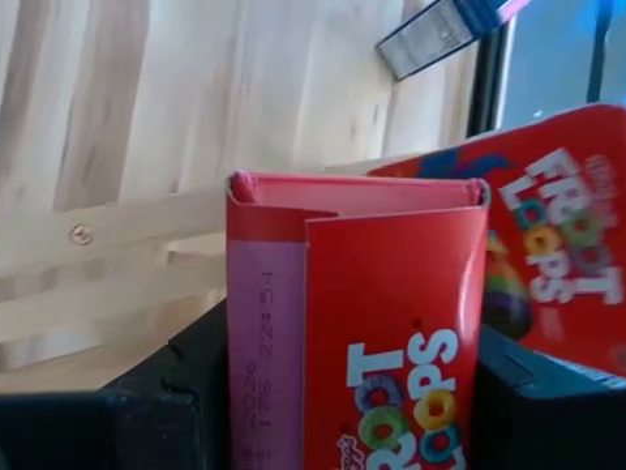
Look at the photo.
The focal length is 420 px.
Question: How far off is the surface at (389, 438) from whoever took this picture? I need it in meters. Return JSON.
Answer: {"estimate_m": 0.065}

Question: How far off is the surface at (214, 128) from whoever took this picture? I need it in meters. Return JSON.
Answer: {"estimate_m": 0.350}

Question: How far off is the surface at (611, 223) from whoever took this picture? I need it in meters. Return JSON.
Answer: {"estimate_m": 0.112}

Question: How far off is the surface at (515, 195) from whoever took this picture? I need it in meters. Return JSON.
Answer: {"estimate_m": 0.135}

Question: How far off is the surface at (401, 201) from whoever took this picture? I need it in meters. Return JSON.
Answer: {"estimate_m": 0.065}

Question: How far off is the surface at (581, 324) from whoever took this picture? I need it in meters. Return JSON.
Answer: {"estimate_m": 0.125}

